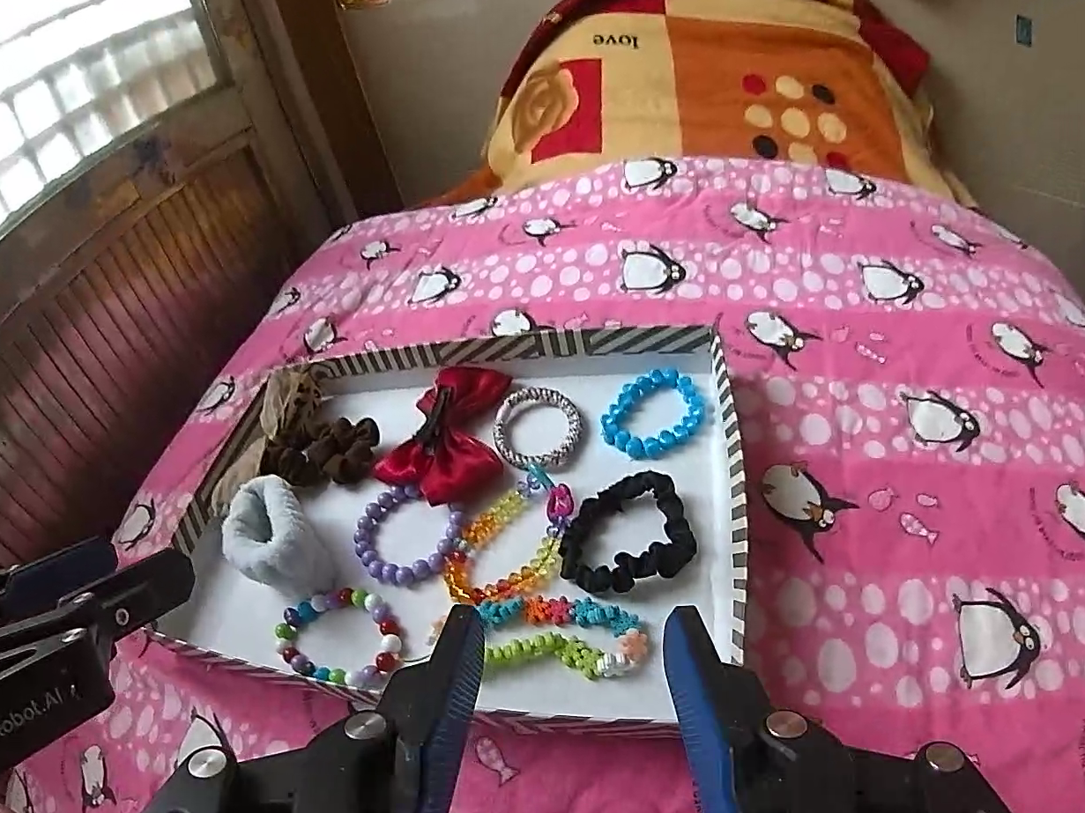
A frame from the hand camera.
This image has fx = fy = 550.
Reply with right or left: which side of the black scrunchie at (x=670, y=557) is the red bow at (x=444, y=461) on in the image?

left

Is the black scrunchie at (x=670, y=557) too wide for fingers limited to a 6 inches opening? Yes or no?

no

